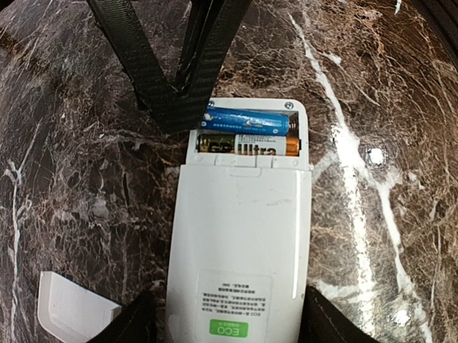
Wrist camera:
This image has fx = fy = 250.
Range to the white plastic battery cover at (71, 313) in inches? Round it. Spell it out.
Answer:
four inches
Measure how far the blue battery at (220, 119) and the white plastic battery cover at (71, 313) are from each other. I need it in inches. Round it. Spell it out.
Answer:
five inches
